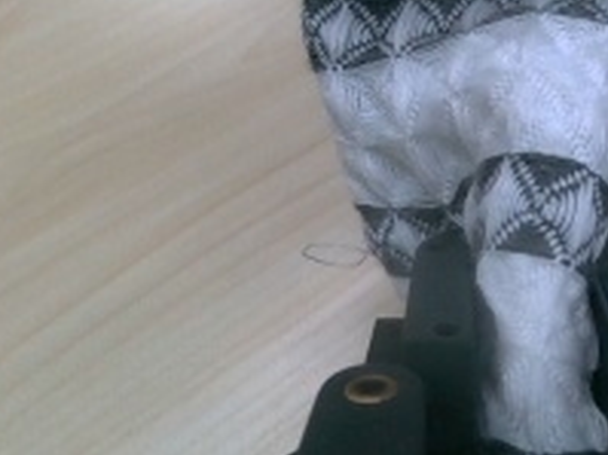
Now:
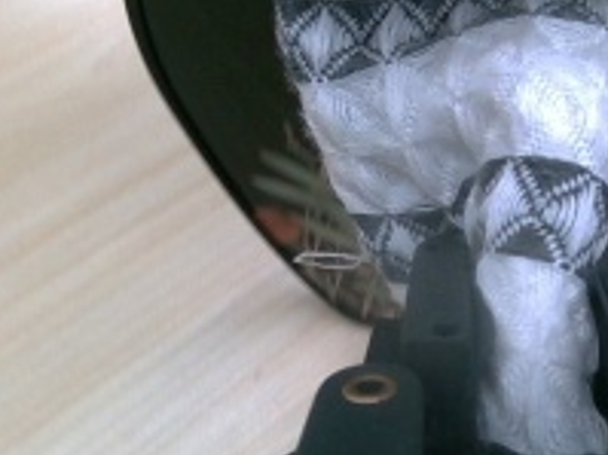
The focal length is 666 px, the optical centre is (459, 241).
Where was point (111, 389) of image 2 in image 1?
[264, 357]
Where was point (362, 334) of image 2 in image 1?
hidden
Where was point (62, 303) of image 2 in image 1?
[220, 275]
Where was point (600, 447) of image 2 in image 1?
moved
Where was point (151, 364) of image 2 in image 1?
[300, 336]
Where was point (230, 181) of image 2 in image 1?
hidden
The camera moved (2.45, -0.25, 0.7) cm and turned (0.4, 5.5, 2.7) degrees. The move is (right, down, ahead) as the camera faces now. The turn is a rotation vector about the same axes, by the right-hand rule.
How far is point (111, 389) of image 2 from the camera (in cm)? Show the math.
Match in image 1: (264, 357)
Lens distortion: small
With the camera's turn undone = (264, 357) rotated by (-0.4, -5.5, -2.7) degrees = (198, 377)
Parallax in x = 198 - 111 = 87 px
Pixels from centre = 198 - 459 = -261 px
Depth = (focal length × move right - pixels from centre × move ahead) / parallax = (666 × 2.45 - (-261) × 0.7) / 87 = (1631.7 - (-182.7)) / 87 = 1814.4 / 87 = 20.9 cm
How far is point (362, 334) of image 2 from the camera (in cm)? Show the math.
Match in image 1: hidden, so can't triangulate
Depth ≈ 22.5 cm
